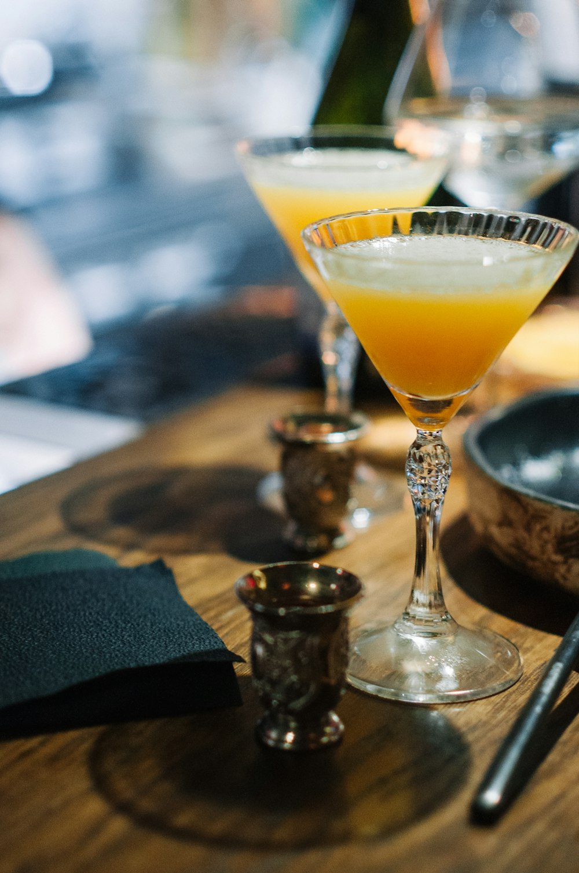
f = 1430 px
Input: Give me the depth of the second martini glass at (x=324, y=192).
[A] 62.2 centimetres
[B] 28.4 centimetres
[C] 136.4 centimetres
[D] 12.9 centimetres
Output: [A] 62.2 centimetres
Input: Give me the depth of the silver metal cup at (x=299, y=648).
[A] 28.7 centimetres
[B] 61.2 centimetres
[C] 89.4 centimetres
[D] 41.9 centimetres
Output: [D] 41.9 centimetres
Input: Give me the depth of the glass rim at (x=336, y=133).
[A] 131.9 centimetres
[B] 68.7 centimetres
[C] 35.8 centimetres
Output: [B] 68.7 centimetres
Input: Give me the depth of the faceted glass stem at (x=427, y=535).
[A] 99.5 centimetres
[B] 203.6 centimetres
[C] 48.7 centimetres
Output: [C] 48.7 centimetres
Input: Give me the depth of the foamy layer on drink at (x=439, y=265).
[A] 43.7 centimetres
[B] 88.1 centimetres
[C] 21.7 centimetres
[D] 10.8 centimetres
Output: [A] 43.7 centimetres
